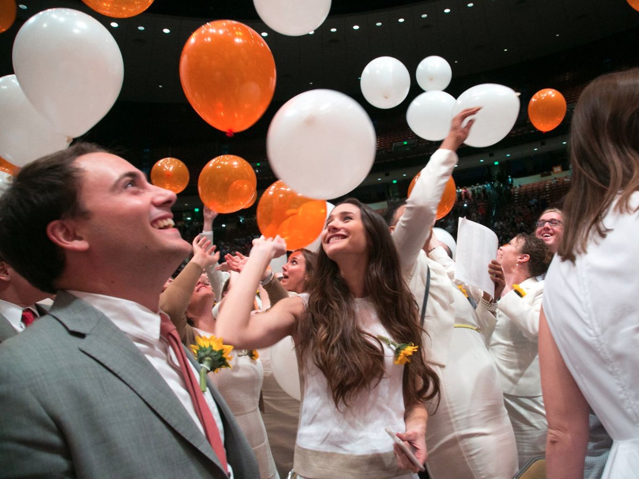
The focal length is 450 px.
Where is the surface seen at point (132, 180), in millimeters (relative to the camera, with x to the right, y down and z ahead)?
(-399, -127, 967)

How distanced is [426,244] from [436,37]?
30.5 ft

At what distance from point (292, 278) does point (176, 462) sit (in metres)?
2.16

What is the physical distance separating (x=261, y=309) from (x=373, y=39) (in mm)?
8972

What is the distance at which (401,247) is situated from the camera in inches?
67.6

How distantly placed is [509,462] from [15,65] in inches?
103

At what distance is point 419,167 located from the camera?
14742 millimetres

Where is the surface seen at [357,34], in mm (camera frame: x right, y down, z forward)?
(847, -4554, 10070)

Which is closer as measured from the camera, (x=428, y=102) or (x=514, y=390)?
(x=514, y=390)

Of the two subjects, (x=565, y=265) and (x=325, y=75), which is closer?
(x=565, y=265)

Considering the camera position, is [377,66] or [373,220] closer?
[373,220]

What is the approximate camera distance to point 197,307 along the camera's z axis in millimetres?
2375

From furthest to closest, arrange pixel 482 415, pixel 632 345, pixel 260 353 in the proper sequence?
pixel 260 353 > pixel 482 415 > pixel 632 345

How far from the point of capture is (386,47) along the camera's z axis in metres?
10.7

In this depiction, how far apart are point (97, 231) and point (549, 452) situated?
0.96 meters

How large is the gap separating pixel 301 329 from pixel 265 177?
13666 mm

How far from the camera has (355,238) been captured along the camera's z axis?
1627 mm

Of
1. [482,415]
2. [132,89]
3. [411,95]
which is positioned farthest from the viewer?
[411,95]

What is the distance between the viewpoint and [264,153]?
14.0 metres

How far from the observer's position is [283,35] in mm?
9914

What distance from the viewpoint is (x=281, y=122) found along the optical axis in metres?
1.57

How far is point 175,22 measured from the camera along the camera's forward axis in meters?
8.99

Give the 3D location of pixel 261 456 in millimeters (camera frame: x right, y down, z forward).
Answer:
(-267, 996, 2074)
